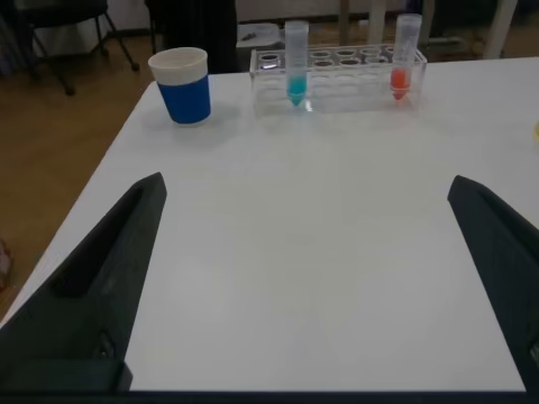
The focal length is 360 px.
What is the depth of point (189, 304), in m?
0.31
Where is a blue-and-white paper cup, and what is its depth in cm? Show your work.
Position in the image: (184, 102)
Edge pixels: (177, 49), (182, 124)
Span in pixels = sqrt((182 - 177)**2 + (124 - 49)**2) = 75 px
Actual span ~ 10.3 cm
Depth = focal length * actual span / span in pixels = 360 * 10.3 / 75 = 49.4 cm
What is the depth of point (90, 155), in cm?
180.1
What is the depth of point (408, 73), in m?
0.50
